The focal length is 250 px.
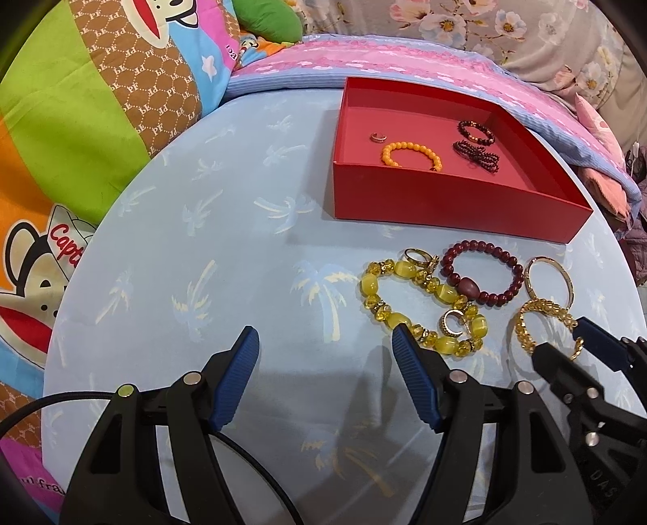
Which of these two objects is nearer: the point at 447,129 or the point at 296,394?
the point at 296,394

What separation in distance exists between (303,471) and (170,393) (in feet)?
0.256

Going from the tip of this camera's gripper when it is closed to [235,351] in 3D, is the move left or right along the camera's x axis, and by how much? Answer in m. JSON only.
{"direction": "left", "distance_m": 0.035}

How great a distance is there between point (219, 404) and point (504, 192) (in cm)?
19.3

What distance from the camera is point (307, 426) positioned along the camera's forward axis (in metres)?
0.104

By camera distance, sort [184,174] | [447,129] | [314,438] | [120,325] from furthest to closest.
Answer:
[447,129] > [184,174] > [120,325] > [314,438]

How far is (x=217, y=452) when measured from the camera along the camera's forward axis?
0.308ft

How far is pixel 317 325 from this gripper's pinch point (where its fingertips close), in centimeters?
0.7

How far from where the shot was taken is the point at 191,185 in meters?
0.218

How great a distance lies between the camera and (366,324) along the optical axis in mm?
136

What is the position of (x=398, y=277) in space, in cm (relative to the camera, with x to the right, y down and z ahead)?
(4.7, 0.9, 15.2)

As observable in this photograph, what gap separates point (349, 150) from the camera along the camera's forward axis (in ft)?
0.758

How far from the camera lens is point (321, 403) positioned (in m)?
0.111

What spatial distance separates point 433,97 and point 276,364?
1.213 feet

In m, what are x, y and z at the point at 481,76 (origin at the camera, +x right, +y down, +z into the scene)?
(0.475, -0.562, 0.473)

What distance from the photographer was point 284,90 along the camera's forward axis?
0.385 m

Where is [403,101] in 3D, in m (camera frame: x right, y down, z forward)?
(0.112, -0.228, 0.285)

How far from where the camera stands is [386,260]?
15.4 cm

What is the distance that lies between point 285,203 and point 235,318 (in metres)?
0.099

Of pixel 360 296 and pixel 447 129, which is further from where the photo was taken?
pixel 447 129

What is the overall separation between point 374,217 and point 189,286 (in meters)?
0.139

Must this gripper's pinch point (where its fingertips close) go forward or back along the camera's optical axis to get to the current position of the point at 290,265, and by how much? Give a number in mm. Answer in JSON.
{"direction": "forward", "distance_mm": 30}

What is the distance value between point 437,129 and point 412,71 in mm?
254

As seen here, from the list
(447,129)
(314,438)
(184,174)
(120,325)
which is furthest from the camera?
(447,129)

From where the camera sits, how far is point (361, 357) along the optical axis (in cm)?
12.5

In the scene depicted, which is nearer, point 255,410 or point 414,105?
point 255,410

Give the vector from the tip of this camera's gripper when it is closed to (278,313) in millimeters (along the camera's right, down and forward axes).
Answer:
(-26, -5, 11)
